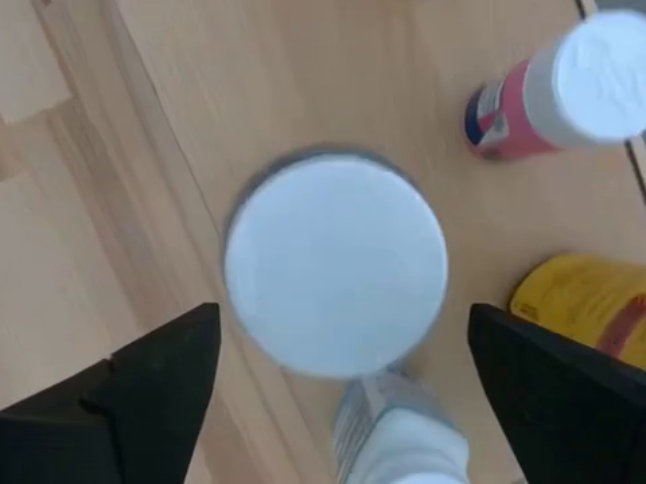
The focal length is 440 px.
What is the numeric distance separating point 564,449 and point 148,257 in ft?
0.762

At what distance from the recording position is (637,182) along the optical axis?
0.220 meters

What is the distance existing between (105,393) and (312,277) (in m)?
0.048

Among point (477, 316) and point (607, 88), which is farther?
point (607, 88)

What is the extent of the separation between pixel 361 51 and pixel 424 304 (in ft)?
0.499

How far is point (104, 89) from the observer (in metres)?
0.246

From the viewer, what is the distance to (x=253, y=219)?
9.5 centimetres

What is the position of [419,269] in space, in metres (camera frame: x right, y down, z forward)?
(0.021, 0.006, 0.098)

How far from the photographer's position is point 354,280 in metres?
0.098

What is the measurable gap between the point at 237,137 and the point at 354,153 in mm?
57

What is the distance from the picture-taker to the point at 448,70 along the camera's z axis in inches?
8.33

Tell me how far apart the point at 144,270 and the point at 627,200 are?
0.856ft

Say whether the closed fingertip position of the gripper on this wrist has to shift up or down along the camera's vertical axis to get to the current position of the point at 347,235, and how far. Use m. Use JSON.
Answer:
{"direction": "up", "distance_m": 0.020}

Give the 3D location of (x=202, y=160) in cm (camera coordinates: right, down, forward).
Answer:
(-5.8, -3.9, 20.9)

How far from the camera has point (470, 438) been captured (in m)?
0.225

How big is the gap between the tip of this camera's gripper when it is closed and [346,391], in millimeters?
124

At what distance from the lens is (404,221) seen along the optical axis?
9.7cm

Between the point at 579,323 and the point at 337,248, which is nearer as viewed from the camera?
the point at 337,248

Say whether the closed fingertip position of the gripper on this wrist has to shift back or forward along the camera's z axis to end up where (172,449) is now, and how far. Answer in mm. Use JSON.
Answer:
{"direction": "back", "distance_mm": 32}

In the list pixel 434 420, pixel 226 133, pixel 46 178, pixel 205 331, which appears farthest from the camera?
pixel 46 178

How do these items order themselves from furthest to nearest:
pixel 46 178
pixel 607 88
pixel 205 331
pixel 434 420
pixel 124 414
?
pixel 46 178, pixel 434 420, pixel 607 88, pixel 205 331, pixel 124 414

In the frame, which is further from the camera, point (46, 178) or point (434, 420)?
point (46, 178)

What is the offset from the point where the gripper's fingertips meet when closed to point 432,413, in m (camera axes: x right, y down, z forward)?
(0.035, 0.046, 0.058)

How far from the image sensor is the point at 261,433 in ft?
0.878

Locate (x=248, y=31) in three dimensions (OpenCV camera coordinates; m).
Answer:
(-0.035, -0.099, 0.205)

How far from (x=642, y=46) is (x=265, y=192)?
0.404 ft

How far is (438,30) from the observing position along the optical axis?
0.688ft
